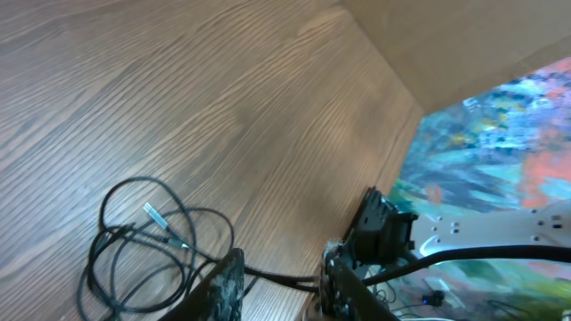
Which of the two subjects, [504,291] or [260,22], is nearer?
[260,22]

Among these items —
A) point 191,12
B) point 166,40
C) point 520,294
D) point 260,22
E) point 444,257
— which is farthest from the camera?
point 520,294

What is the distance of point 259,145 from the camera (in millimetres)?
538

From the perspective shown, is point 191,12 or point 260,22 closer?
point 191,12

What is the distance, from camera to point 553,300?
1196 millimetres

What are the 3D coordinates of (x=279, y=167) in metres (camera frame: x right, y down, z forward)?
(-0.013, 0.012, 0.551)

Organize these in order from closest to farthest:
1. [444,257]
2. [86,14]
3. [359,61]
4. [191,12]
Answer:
1. [444,257]
2. [86,14]
3. [191,12]
4. [359,61]

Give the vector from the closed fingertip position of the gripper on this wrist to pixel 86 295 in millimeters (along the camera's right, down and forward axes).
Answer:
(-239, 128, 249)

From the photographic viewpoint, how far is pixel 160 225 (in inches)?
16.15

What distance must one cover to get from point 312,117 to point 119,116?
372 mm

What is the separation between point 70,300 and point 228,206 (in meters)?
0.229

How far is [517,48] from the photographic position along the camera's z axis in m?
0.688

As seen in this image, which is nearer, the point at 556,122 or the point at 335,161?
the point at 335,161

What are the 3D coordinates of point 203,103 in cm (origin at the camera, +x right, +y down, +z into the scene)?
(-14.3, -9.9, 50.0)

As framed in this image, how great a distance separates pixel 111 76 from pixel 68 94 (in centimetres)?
6.2

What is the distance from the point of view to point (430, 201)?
1.185m

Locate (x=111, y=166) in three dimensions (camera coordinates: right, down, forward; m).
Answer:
(-0.241, 0.007, 0.397)

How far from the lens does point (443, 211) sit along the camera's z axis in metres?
1.185

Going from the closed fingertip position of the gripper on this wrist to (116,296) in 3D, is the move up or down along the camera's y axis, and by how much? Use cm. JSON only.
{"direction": "down", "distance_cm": 13.6}

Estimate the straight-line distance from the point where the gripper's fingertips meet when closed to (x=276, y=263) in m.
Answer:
0.422

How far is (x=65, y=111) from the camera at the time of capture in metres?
0.385

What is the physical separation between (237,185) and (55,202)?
24.5cm

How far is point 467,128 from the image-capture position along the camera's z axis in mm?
904

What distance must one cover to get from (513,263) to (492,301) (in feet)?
1.187

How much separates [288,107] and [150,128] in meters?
0.275

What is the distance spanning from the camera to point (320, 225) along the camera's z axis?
22.32 inches

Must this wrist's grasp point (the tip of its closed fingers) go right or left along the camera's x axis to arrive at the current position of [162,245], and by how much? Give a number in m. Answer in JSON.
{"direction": "left", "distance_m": 0.172}
